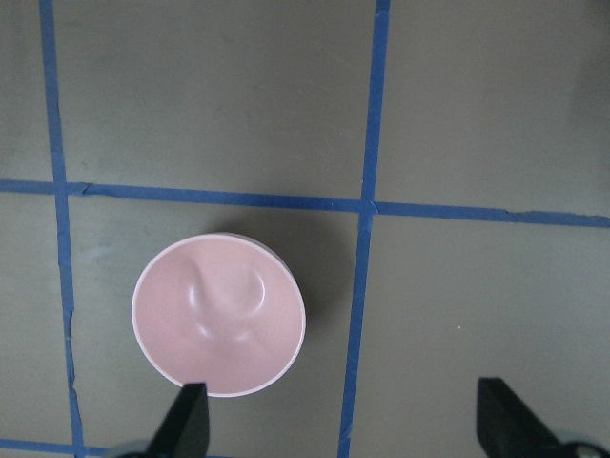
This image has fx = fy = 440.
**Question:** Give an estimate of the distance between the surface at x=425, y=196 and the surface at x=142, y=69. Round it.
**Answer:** Around 23 cm, point to point.

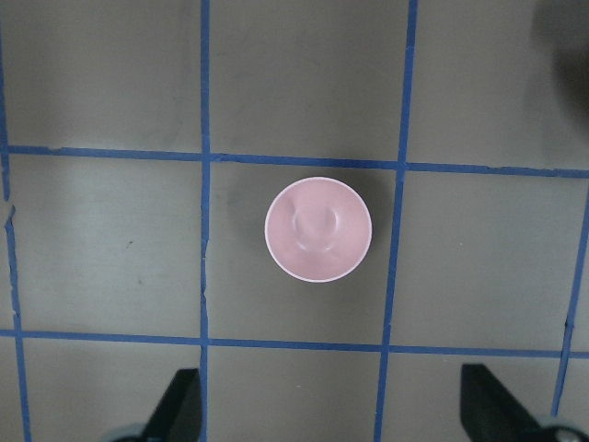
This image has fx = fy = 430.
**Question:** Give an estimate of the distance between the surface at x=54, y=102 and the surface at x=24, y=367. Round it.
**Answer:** Around 35 cm, point to point.

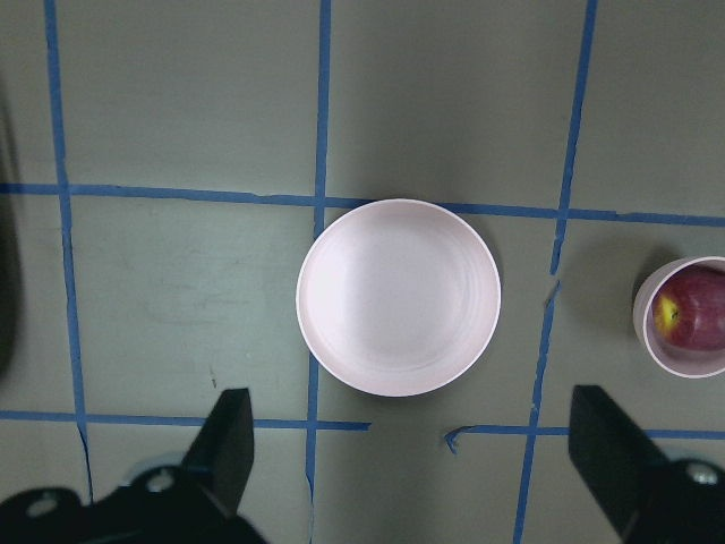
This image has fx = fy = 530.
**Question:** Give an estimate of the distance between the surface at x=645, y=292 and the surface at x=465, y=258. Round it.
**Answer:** Around 18 cm, point to point.

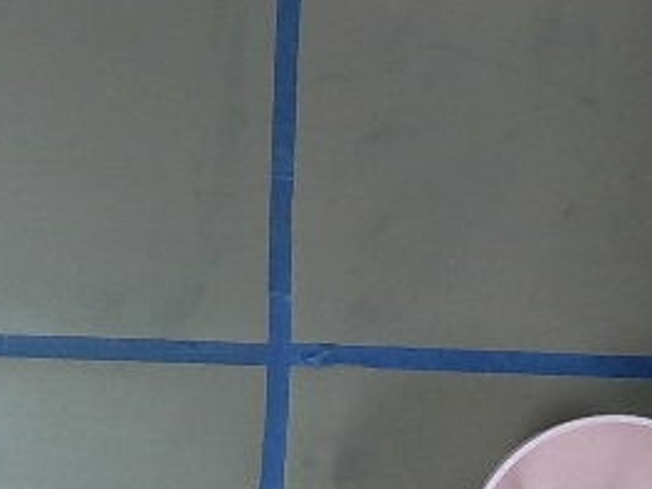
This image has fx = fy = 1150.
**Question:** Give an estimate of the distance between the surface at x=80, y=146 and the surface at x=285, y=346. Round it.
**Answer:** Around 12 cm, point to point.

